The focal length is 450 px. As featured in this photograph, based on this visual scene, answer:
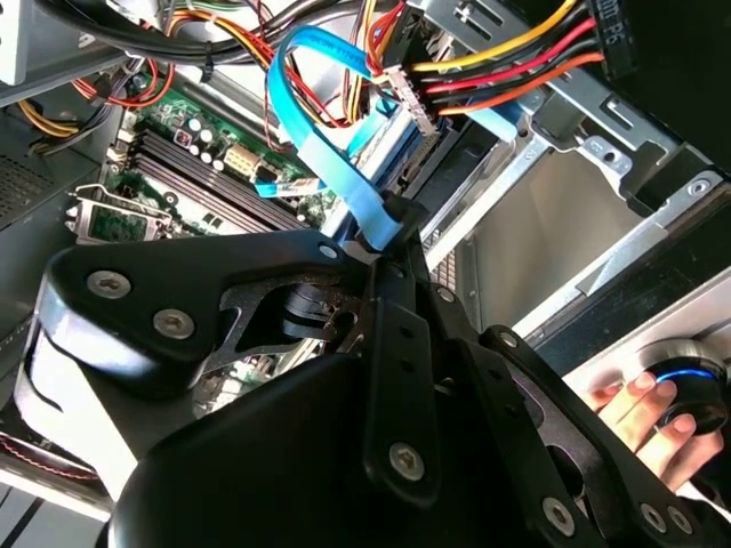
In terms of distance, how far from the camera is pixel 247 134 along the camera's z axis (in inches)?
12.04

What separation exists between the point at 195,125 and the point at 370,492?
0.29 meters

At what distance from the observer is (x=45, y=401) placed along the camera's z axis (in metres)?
0.08

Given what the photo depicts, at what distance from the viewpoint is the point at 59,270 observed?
0.07m

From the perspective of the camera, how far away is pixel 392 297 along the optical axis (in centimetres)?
11.4

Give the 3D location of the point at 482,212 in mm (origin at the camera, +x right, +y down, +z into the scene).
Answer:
(41, -20, 157)

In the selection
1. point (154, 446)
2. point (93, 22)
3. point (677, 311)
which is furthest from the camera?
point (677, 311)

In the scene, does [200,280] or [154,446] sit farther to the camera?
[200,280]

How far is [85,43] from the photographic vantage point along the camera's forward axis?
232mm

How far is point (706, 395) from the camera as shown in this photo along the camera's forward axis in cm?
34.0

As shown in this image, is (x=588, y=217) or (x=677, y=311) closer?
(x=588, y=217)

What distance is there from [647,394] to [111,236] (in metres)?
0.45

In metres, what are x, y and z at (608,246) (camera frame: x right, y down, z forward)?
(0.088, -0.009, 0.161)

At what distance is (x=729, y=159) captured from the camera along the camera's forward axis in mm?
116

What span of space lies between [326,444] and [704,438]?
1.361 feet

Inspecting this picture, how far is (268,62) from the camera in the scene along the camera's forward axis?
22.0 cm

